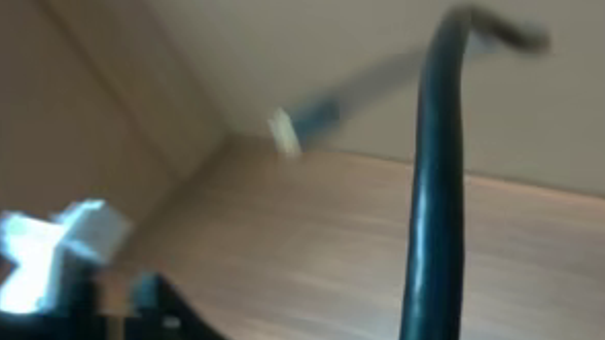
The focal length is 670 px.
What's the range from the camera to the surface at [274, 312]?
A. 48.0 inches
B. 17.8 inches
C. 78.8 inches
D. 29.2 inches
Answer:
D
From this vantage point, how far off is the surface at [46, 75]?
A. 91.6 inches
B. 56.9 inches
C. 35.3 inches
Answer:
C
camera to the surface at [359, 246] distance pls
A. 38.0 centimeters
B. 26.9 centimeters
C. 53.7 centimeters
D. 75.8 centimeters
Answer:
D
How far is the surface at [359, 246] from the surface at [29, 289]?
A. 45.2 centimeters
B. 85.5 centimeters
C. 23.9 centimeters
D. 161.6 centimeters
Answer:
A
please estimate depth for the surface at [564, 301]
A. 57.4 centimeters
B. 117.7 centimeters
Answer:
A
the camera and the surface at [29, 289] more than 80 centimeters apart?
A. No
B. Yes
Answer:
A
